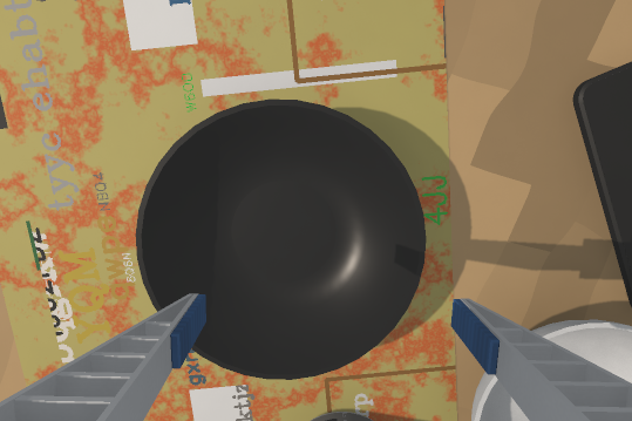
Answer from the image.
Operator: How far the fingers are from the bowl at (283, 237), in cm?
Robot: 11.7 cm
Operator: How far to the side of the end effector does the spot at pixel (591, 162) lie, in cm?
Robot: 16.4 cm right
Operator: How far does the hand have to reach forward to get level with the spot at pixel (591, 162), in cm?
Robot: 11.9 cm
